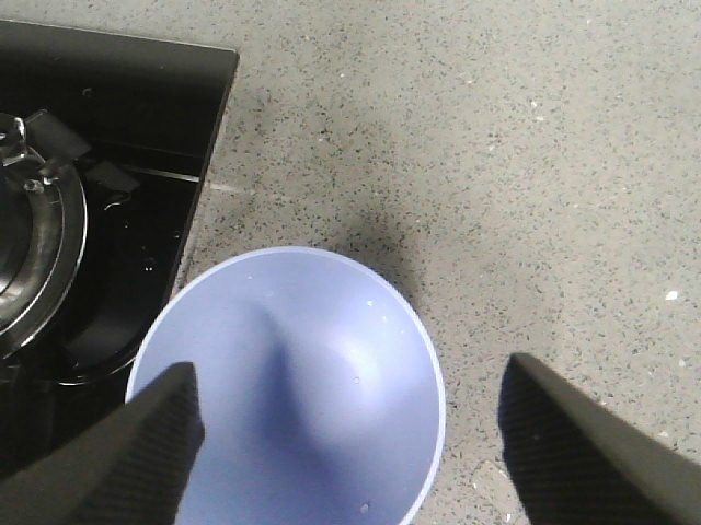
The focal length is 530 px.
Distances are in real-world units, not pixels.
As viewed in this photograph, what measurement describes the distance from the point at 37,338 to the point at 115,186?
0.106 m

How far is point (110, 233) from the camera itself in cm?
35.0

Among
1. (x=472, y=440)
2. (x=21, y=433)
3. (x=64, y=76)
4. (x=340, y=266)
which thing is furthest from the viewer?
(x=64, y=76)

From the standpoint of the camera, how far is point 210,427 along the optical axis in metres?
0.286

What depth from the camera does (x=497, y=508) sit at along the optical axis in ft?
0.951

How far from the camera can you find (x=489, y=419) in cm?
30.1

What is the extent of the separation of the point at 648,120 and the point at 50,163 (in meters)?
0.379

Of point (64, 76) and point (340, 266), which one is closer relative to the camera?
point (340, 266)

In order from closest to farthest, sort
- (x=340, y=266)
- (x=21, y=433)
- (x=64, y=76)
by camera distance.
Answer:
(x=340, y=266) < (x=21, y=433) < (x=64, y=76)

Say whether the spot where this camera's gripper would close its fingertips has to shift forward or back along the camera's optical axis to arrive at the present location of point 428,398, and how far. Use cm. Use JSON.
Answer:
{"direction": "forward", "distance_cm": 12.8}

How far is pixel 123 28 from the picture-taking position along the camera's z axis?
0.395 metres

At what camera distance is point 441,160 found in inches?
13.50

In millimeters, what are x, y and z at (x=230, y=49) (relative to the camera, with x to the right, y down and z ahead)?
(-86, -140, 375)

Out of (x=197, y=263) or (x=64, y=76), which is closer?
(x=197, y=263)

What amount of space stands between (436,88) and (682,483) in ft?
1.048

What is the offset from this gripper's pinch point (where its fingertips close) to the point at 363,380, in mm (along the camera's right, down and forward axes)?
(4, 42, 188)

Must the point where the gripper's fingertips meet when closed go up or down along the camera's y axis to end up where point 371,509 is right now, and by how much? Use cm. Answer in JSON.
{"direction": "down", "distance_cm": 8.7}

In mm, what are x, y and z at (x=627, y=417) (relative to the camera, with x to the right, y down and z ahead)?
(148, 91, 295)

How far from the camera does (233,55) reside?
0.373m

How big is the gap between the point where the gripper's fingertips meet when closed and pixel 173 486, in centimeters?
4.0

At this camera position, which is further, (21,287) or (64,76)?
(64,76)

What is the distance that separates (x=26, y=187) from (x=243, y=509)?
24.8cm

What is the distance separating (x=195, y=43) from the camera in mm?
382

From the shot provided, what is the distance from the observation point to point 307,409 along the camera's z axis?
30.4 centimetres

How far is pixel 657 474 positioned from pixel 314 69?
1.124ft

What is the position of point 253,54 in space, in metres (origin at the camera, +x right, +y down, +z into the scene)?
(-0.071, -0.138, 0.378)

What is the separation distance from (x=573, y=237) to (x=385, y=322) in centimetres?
13.2
